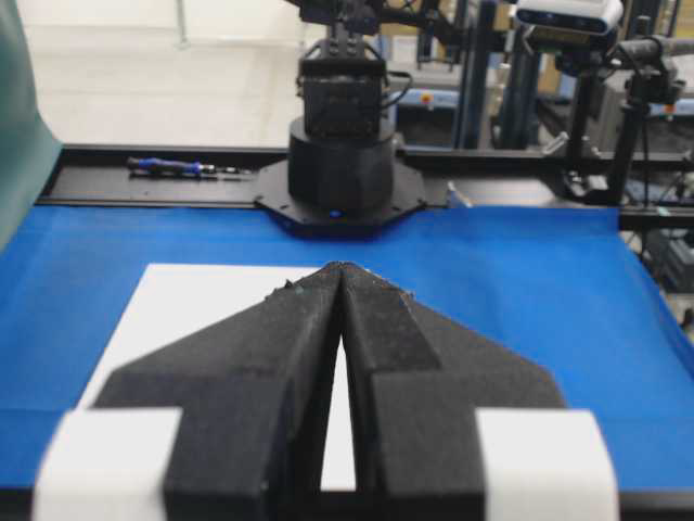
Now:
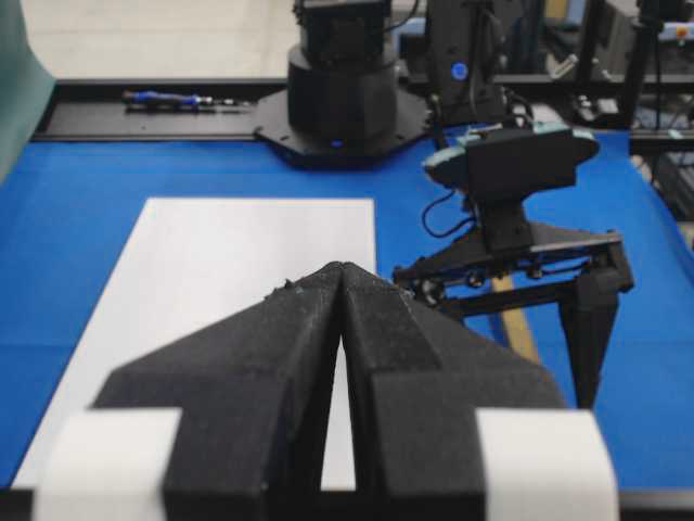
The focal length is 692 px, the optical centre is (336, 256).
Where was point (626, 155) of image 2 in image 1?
[615, 230]
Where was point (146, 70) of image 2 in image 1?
[149, 133]
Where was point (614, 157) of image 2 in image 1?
[604, 233]
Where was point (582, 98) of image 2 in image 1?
[573, 173]
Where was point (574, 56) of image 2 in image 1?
[565, 134]
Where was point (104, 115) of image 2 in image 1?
[108, 180]
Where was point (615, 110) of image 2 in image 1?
[605, 186]
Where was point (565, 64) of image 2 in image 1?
[556, 141]
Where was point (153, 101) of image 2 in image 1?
[156, 167]
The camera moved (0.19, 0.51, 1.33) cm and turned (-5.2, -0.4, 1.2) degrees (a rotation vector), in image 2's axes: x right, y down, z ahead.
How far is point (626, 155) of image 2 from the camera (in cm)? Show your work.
Match in image 1: (615, 230)
Lens distortion: small
With the camera's turn undone = (615, 230) rotated by (5.2, 0.4, -1.2) degrees = (622, 161)
Disparity in y = 161 - 155 = 6 px, too small to triangulate
Depth ≈ 76.5 cm
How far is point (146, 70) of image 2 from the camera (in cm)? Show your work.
Match in image 1: (149, 133)
Lens distortion: small
With the camera's turn undone = (149, 133) rotated by (5.2, 0.4, -1.2) degrees = (147, 71)
Disparity in x = 147 - 146 = 1 px, too small to triangulate
Depth ≈ 275.6 cm
